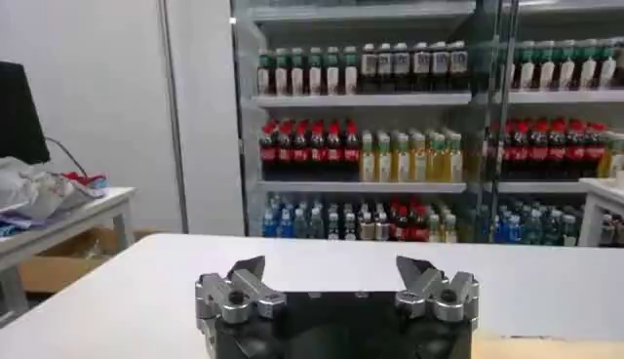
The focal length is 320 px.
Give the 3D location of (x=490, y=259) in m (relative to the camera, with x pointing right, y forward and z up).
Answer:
(0.307, 0.552, -0.130)

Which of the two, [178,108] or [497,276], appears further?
[178,108]

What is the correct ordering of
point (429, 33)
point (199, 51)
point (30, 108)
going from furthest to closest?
point (199, 51)
point (429, 33)
point (30, 108)

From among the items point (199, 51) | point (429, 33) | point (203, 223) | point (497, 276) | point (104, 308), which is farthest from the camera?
point (203, 223)

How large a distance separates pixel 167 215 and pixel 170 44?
42.32 inches

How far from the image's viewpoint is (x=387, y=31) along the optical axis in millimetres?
1481

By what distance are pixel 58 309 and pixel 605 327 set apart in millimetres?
697

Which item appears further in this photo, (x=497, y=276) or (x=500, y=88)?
(x=500, y=88)

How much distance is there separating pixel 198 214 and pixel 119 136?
0.714 m

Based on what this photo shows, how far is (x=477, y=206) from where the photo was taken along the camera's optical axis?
125.3 cm

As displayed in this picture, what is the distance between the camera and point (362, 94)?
1332mm

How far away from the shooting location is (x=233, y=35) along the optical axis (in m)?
1.212

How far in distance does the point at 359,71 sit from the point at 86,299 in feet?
3.925

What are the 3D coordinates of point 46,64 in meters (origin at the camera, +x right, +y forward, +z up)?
(-1.694, 2.029, 0.755)

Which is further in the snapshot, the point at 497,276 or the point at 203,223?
the point at 203,223

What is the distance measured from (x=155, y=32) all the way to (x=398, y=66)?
1.489 meters

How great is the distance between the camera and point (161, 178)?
82.38 inches

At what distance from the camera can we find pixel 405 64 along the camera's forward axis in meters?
1.298

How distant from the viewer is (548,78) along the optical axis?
49.56 inches

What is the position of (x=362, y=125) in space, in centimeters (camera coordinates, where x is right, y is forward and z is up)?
(25.1, 164.0, 29.7)

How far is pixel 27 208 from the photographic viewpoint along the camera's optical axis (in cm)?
72.2

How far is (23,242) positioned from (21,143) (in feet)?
1.658

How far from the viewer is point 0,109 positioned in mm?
961
